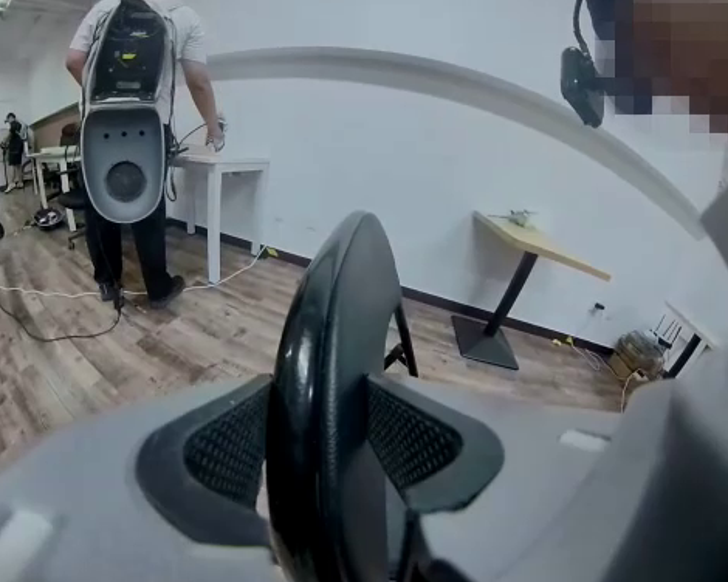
### Report the depth value at the spot at (439, 299).
1.75 m

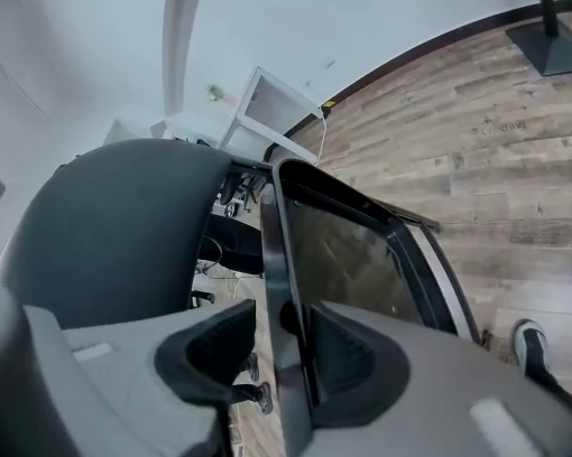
### Report the depth value at the spot at (315, 112).
1.41 m

